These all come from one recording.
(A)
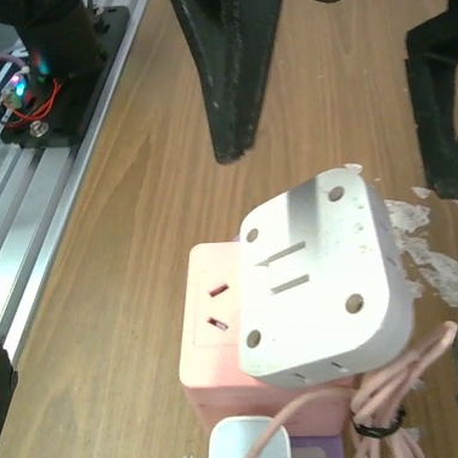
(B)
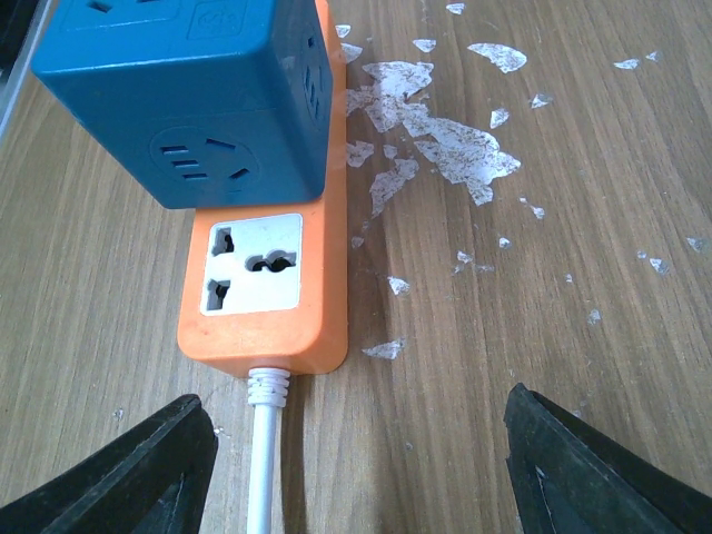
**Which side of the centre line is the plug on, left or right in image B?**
left

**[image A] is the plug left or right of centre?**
right

